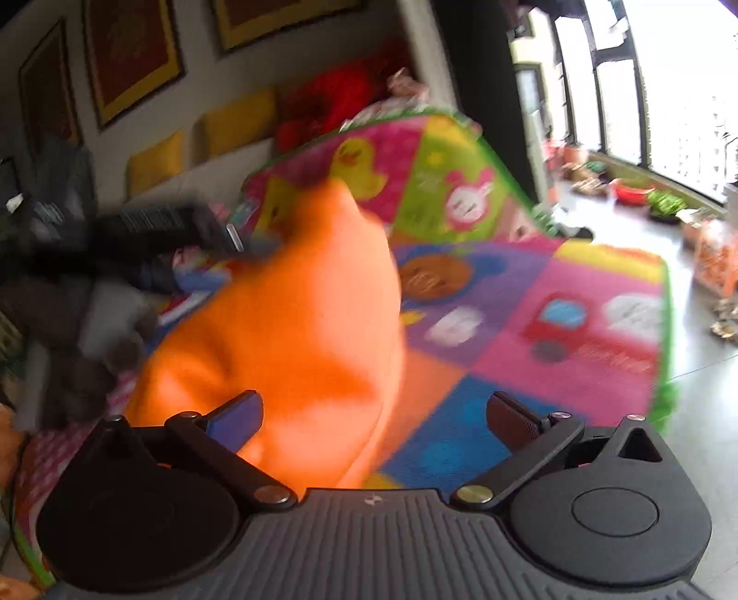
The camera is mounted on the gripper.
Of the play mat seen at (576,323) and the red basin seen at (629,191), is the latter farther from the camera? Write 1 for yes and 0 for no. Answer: 1
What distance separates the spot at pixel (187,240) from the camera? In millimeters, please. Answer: Approximately 157mm.
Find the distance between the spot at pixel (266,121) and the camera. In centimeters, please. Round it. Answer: Approximately 127cm.
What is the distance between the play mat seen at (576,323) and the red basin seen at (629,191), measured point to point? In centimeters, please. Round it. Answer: Approximately 236cm.
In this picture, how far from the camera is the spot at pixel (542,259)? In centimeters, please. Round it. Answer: Approximately 35cm.
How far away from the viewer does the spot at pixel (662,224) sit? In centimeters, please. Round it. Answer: Approximately 151cm.
